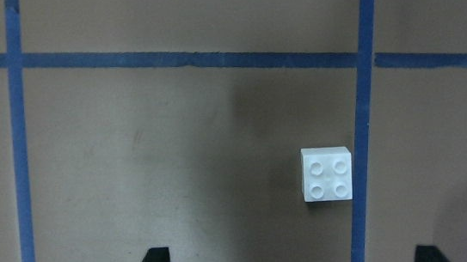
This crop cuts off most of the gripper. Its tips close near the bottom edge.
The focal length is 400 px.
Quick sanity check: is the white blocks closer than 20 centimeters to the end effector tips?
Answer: yes
